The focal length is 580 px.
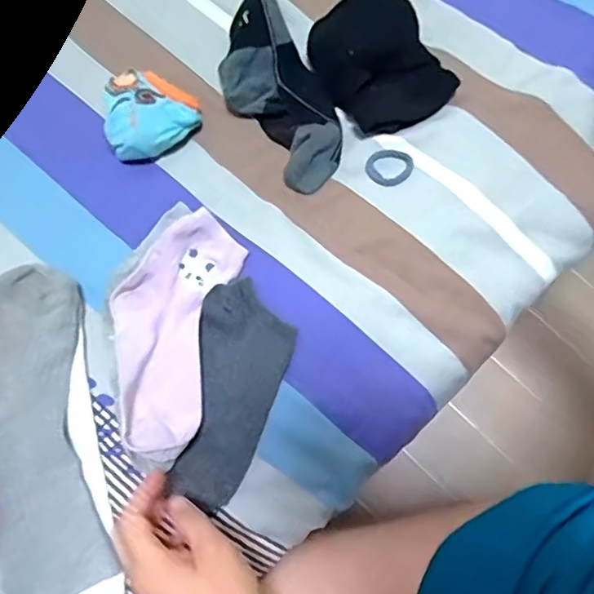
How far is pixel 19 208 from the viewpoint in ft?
1.72

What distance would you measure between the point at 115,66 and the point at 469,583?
570 mm

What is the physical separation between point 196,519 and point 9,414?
0.18 meters

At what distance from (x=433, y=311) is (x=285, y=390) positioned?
0.14 meters

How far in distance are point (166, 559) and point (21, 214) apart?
1.115 ft

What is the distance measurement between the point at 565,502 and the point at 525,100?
0.36 meters

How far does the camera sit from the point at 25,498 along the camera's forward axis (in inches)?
17.01

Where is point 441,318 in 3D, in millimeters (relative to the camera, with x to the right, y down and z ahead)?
(123, 18, 494)

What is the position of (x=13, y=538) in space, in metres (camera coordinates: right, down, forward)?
(-0.209, 0.178, 0.426)

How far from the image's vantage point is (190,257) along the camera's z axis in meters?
0.48

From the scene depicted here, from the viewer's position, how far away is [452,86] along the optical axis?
20.64 inches

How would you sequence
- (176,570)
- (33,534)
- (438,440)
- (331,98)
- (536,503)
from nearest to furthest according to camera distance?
(176,570), (33,534), (536,503), (331,98), (438,440)

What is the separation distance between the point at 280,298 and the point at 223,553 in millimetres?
205

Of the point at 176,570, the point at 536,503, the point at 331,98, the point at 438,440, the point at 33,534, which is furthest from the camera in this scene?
the point at 438,440

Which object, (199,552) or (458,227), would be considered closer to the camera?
(199,552)

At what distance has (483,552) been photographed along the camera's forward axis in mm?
469

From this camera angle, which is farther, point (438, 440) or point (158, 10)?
point (438, 440)

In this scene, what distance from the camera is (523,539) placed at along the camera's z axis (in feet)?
1.55

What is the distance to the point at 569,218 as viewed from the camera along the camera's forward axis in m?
0.53

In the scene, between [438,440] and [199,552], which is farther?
[438,440]

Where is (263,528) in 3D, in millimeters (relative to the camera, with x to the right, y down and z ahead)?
(-26, 180, 450)

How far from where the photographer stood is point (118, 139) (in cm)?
51.5

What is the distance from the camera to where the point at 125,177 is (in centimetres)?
53.5
